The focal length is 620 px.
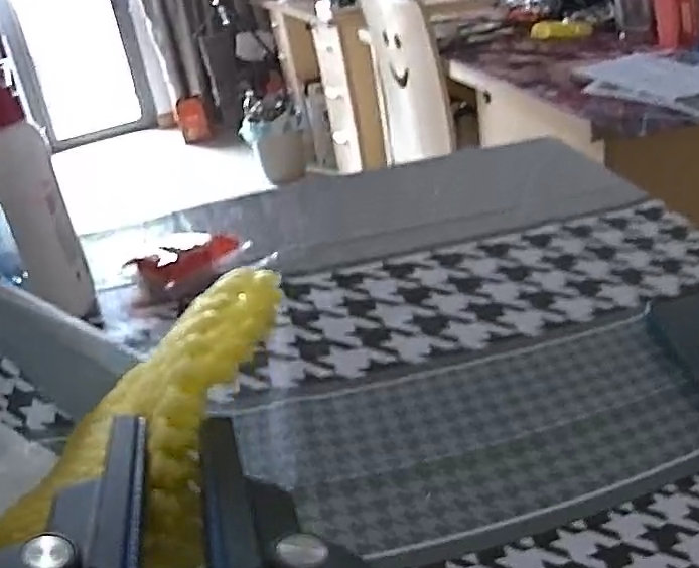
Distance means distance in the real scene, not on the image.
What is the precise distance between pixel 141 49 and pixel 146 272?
3621mm

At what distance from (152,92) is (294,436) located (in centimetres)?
381.2

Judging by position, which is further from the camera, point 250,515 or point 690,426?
point 690,426

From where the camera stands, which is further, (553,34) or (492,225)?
(553,34)

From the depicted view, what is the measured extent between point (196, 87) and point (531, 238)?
3445 mm

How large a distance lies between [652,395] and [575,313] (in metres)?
0.08

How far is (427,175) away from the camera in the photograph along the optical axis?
0.55 m

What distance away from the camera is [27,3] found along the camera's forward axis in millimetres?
3185

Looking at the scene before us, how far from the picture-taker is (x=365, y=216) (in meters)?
0.50

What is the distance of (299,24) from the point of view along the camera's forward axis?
8.146 ft

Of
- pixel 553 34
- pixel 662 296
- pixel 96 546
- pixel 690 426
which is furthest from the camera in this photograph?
pixel 553 34

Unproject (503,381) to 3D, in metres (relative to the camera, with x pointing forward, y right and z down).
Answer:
(0.312, 0.081, 0.049)

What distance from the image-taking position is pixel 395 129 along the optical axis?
4.503 ft

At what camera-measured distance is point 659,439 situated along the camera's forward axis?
26.2 cm

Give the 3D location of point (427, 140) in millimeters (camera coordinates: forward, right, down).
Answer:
(1192, 162, -276)

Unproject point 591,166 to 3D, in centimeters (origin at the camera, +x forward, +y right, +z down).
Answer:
(53.8, 23.1, -10.4)

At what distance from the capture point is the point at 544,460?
0.863 ft

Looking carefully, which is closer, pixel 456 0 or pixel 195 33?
pixel 456 0

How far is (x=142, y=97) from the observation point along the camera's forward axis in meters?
3.67

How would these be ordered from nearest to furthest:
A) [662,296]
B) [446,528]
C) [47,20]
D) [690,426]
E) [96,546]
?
[96,546], [446,528], [690,426], [662,296], [47,20]

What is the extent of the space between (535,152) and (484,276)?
237 mm

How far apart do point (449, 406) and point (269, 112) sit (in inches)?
95.48

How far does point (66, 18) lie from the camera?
3317 mm
